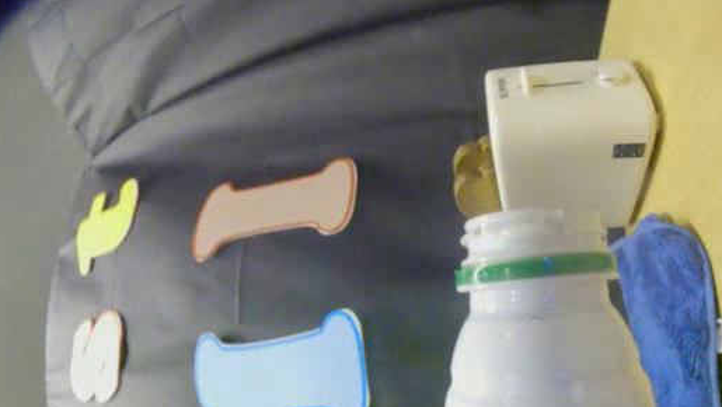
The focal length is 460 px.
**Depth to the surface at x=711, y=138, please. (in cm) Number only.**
26.6

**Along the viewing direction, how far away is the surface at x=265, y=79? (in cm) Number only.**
97.8

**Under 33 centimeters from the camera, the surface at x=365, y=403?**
no

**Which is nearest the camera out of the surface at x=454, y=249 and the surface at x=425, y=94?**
surface at x=454, y=249

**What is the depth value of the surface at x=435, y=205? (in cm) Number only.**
63.2

